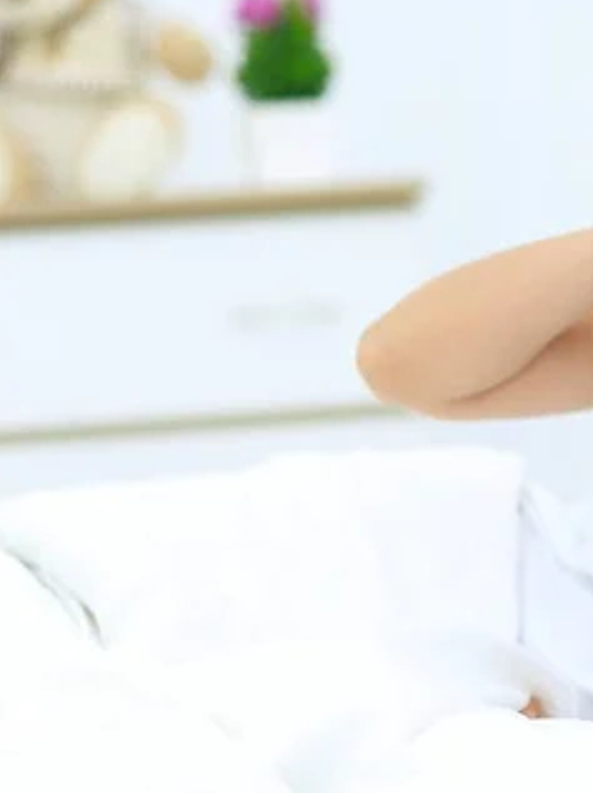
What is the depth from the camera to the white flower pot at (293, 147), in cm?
471.9
